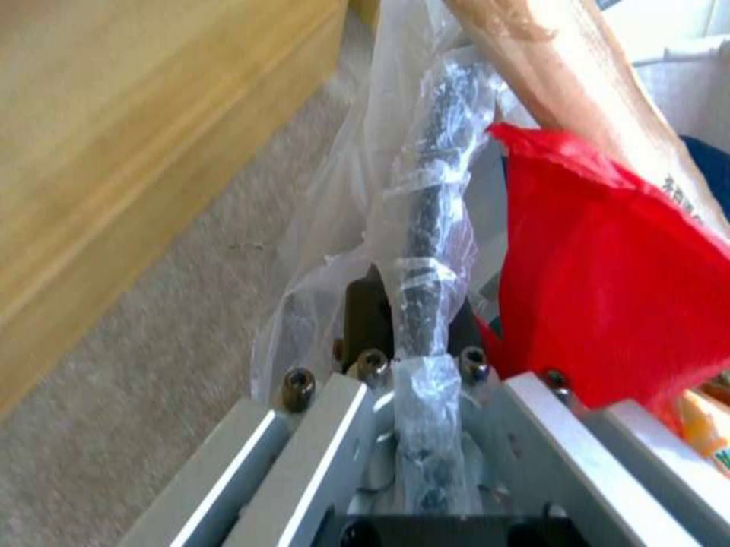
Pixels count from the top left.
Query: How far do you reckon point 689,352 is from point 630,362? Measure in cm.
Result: 1.3 cm
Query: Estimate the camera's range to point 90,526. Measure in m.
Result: 0.290 m
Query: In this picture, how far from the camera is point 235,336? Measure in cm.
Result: 35.6 cm
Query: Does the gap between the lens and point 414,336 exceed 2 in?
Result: yep
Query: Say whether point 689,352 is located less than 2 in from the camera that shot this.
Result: nope
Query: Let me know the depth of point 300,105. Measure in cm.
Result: 44.1 cm
